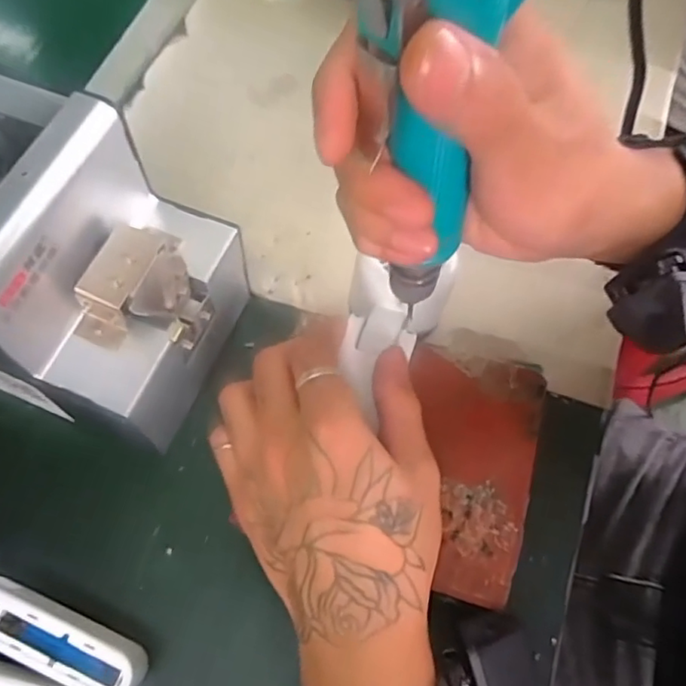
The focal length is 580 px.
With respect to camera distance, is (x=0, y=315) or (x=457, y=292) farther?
(x=457, y=292)

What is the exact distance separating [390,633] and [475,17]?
214mm

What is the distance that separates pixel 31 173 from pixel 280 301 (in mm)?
175

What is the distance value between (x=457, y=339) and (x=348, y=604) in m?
0.197

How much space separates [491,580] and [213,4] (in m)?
0.494

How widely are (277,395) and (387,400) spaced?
5.4 centimetres

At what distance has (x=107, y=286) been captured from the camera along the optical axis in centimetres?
27.5

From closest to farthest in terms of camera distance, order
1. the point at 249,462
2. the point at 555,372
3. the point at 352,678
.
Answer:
the point at 352,678 → the point at 249,462 → the point at 555,372

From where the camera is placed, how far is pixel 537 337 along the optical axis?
0.386 meters

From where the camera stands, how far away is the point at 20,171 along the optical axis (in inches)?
9.78

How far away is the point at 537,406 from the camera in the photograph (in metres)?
0.323

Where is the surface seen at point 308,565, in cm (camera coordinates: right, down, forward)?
(-1.6, 9.4, 23.9)

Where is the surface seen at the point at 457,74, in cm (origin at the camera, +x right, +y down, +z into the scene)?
(2.8, -6.9, 15.7)

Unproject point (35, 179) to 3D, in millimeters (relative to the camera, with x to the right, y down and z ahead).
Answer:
(-137, -71, 250)

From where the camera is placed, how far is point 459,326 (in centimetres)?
38.3

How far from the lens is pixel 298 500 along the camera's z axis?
24.2 centimetres

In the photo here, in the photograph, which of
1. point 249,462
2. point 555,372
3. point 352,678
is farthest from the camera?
point 555,372

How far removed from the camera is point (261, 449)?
0.261 metres

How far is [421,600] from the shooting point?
238mm

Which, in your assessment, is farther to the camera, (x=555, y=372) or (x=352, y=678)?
(x=555, y=372)

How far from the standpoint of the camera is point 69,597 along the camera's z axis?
30.5cm

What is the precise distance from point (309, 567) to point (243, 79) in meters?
0.386
